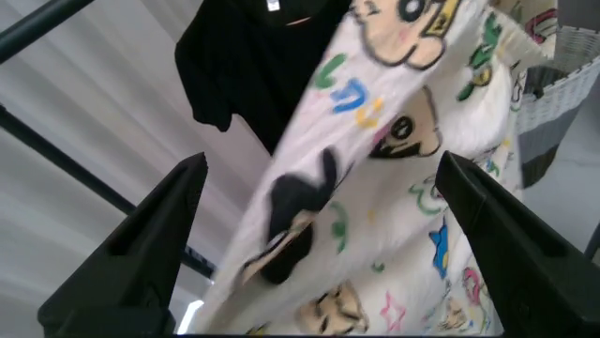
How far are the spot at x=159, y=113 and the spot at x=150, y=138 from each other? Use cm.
approximately 8.7 centimeters
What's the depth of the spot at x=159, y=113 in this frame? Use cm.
approximately 96.6 centimeters
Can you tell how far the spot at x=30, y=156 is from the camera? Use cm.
approximately 77.8 centimeters
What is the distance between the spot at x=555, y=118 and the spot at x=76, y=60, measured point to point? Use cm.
approximately 131.1 centimeters
